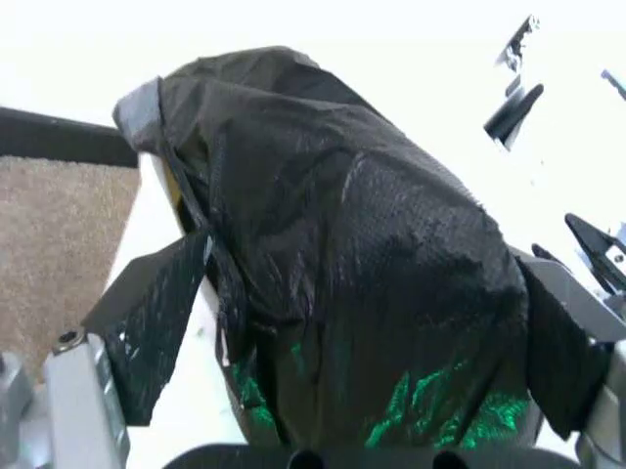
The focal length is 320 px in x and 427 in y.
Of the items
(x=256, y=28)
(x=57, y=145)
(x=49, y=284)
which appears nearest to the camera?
(x=49, y=284)

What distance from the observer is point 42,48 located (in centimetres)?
34.5

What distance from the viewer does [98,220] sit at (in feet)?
1.421

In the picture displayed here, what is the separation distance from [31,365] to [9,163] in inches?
8.17

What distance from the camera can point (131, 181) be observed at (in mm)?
503

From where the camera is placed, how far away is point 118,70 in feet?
1.350

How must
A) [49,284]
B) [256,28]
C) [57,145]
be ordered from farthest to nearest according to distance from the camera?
[256,28] → [57,145] → [49,284]

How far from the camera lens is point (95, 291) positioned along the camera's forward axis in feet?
1.263

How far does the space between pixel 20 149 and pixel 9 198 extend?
56 mm

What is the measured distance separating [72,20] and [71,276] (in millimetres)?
220

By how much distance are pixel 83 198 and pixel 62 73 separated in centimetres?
12.4

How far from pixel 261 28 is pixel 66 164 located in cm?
32.4

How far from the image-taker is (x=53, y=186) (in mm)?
411

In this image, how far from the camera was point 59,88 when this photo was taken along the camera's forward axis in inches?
15.01

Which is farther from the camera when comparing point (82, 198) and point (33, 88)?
point (82, 198)

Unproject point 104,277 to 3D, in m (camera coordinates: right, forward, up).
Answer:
(-0.268, 0.401, -0.037)

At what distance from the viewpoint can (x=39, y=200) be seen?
1.280 ft

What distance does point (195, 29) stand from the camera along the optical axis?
43.8cm

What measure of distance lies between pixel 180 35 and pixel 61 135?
0.188m

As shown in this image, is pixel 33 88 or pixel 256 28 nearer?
pixel 33 88

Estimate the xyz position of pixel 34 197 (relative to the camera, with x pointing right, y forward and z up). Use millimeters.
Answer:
(-348, 388, 38)

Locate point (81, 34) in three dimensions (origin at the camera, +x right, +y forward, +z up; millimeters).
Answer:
(-269, 360, 178)
